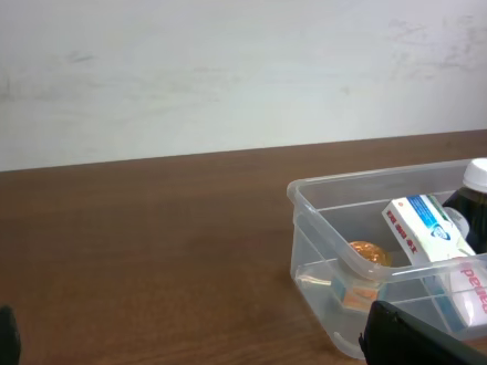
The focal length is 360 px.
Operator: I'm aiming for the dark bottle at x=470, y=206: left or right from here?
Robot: Right
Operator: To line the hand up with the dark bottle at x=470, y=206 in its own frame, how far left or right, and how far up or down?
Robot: 25.5 cm right / 8.1 cm down
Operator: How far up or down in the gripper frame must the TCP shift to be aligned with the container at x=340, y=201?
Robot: 8.1 cm down
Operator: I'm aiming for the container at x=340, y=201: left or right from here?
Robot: Right
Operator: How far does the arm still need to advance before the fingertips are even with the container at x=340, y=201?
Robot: 22.8 cm
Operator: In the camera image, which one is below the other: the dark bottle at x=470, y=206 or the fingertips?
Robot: The fingertips
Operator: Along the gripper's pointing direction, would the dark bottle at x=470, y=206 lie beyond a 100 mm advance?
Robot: Yep
